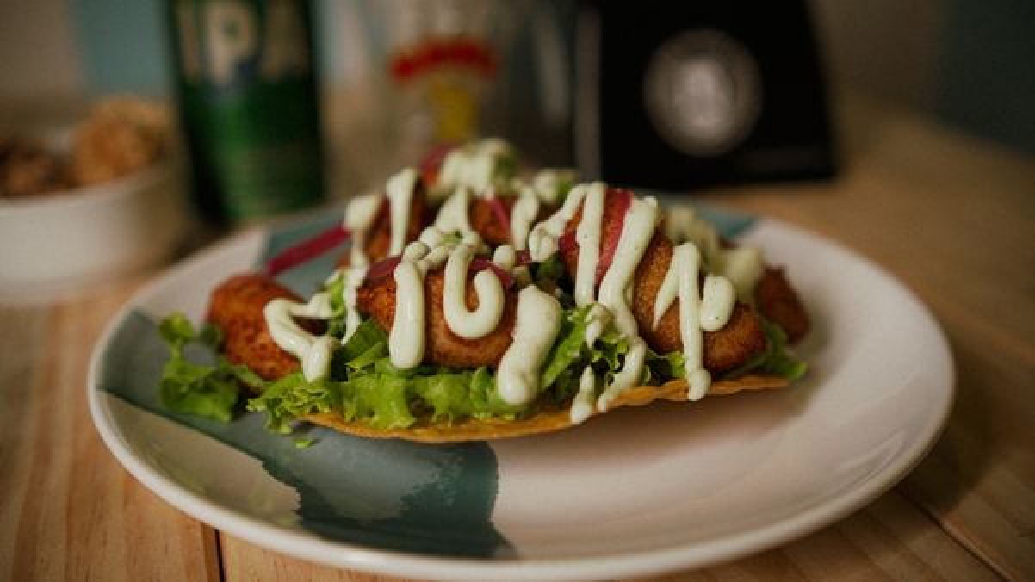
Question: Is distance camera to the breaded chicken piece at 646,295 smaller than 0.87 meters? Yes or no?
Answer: yes

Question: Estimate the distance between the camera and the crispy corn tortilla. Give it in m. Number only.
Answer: 0.385

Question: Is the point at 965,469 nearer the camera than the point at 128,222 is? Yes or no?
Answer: yes

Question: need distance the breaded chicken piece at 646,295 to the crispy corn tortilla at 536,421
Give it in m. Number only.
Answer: 0.048

